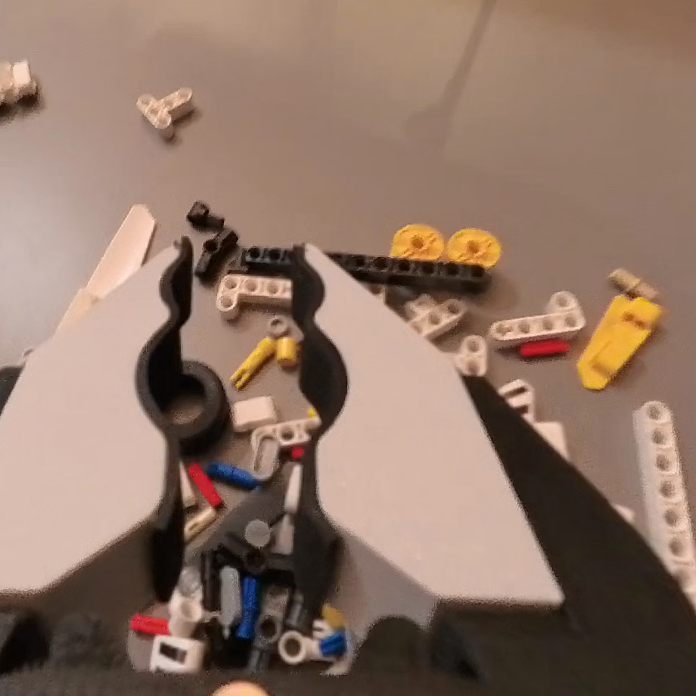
Which of the point at (521,126) and the point at (48,551) is at the front, depth-wise?
Answer:
The point at (48,551).
Range to the point at (71,414)? A rough figure will do. Write numbers in words.
Answer:
Three inches.
Does the point at (352,648) or the point at (439,187) sit farther from the camera?
Answer:
The point at (439,187).
